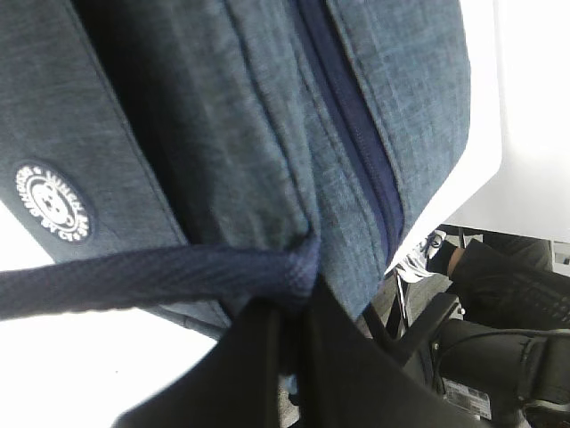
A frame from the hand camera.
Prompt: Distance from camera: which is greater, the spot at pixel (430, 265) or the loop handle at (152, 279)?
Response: The spot at pixel (430, 265) is deeper.

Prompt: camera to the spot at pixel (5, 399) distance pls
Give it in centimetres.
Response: 22.1 cm from the camera.

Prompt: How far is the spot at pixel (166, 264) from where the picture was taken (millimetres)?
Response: Approximately 96 mm.

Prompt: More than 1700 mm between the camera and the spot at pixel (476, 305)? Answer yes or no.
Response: no

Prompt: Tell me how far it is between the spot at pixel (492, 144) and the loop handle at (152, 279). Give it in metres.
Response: Close to 0.660 m.

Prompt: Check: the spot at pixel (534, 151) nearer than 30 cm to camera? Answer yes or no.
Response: no

